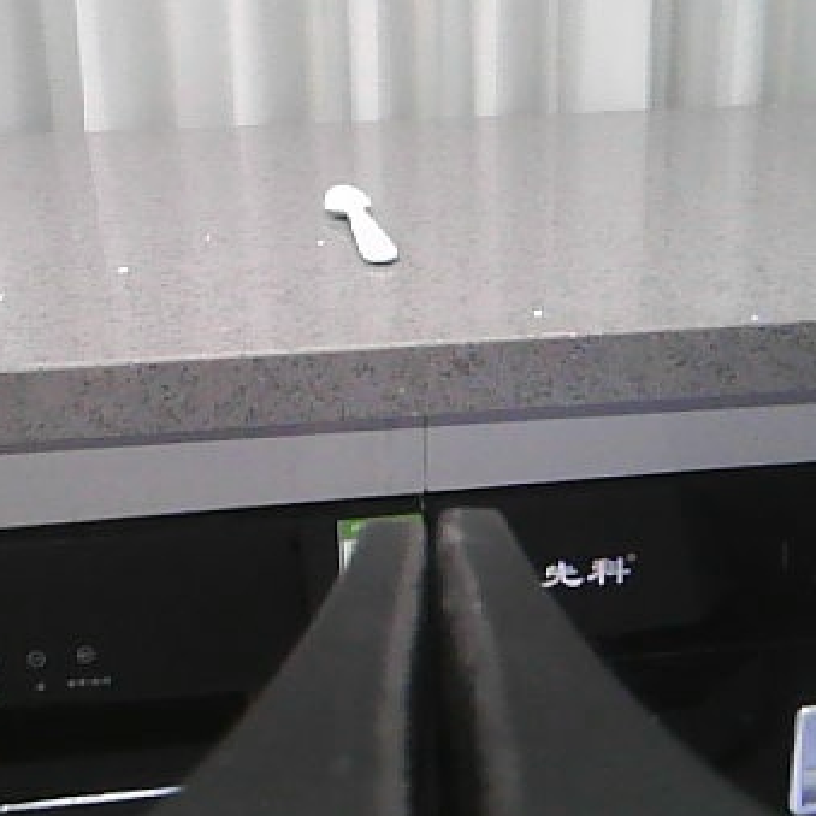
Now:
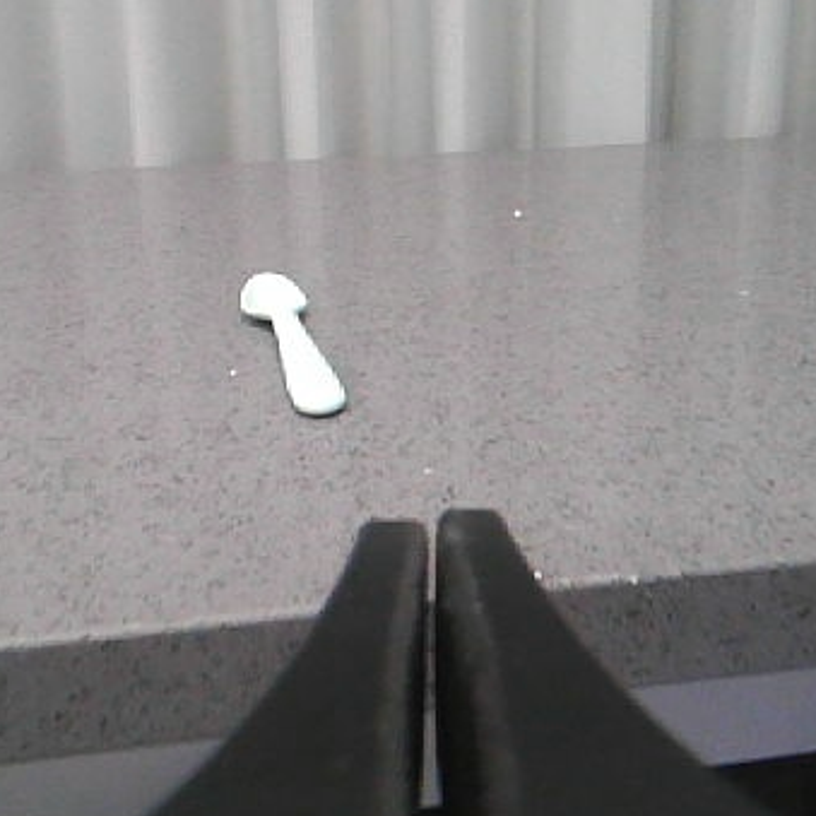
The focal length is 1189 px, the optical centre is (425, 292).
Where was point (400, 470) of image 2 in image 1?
[433, 289]
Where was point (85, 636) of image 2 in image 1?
[242, 355]
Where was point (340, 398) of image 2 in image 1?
[395, 254]
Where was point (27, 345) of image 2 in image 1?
[176, 228]
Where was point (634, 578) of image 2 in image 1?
[573, 335]
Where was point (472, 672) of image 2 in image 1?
on the gripper
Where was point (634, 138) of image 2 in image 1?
[637, 106]
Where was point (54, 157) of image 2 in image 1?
[169, 120]
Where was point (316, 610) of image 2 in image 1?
[379, 346]
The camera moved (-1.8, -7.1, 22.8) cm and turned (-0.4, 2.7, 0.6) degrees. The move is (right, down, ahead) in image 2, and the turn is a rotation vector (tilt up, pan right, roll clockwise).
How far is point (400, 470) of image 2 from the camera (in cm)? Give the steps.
Match in image 1: (433, 289)
Lens distortion: small
With the camera's turn undone = (433, 289) rotated by (0.4, -2.7, -0.6) degrees = (377, 281)
Disparity in y = 281 - 470 = -189 px
Pixels from centre = 281 - 292 = -11 px
Depth = (focal length * move down - pixels from centre * move ahead) / disparity = (1189 * (-7.1) - (-11) * 22.8) / (-189) = (-8441.9 - (-250.8)) / (-189) = -8191.1 / (-189) = 43.3 cm
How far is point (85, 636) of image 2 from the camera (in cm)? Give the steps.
Match in image 1: (242, 355)
Lens distortion: small
With the camera's turn undone = (242, 355) rotated by (0.4, -2.7, -0.6) degrees = (185, 349)
Disparity in y = 349 - 636 = -287 px
Pixels from centre = 349 - 292 = 57 px
Depth = (focal length * move down - pixels from centre * move ahead) / disparity = (1189 * (-7.1) - 57 * 22.8) / (-287) = (-8441.9 - 1299.6) / (-287) = -9741.5 / (-287) = 33.9 cm
